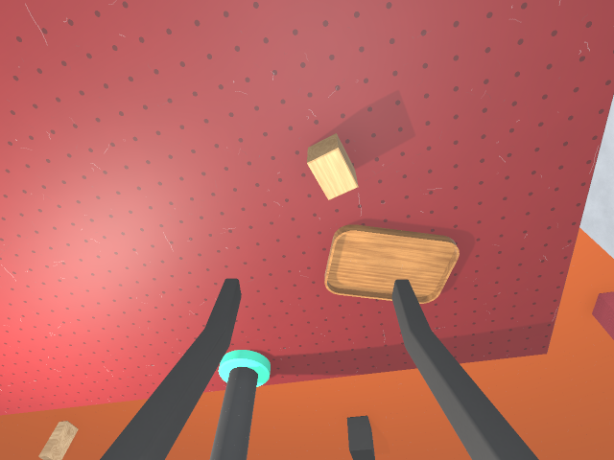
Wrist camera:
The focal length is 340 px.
Of the two, the tray @ <388, 260> and the block @ <332, 167>, the farther is the tray.
The vector from the tray @ <388, 260> to the spot at pixel <110, 7> has a length of 40.1 cm.
The actual distance between the block @ <332, 167> and the spot at pixel <76, 378> is close to 66.3 cm.
